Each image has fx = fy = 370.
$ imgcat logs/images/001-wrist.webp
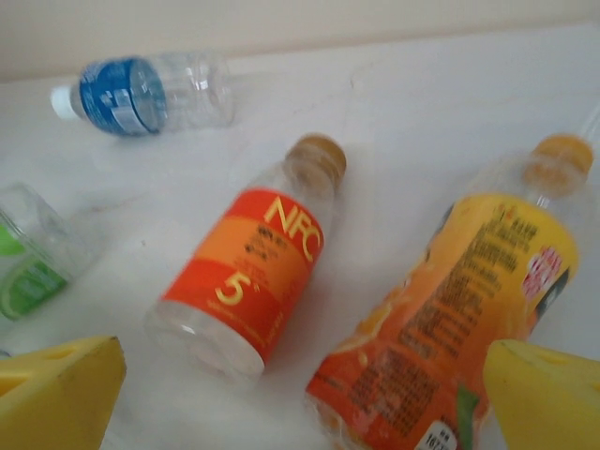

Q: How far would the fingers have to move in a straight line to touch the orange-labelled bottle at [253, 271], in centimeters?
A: 7.5cm from the fingertips.
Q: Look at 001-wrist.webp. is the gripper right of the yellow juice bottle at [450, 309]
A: Nope
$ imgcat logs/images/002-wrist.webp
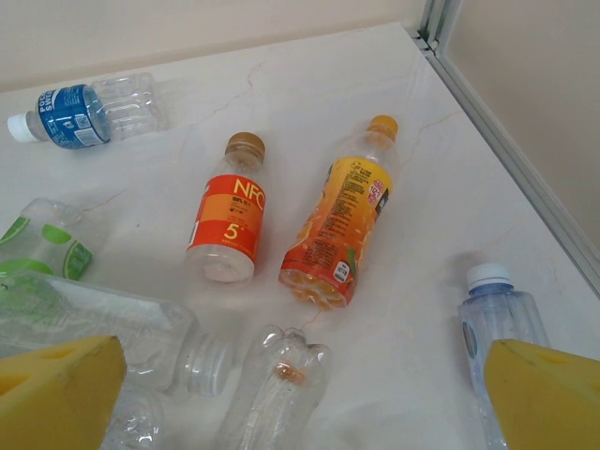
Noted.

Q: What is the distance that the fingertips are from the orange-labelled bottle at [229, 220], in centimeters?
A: Something like 21.8cm.
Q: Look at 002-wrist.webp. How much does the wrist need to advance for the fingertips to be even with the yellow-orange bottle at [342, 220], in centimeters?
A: It's 20.1cm.
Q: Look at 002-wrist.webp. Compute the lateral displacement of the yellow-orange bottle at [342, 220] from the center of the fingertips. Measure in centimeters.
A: That's 3.3cm to the right.
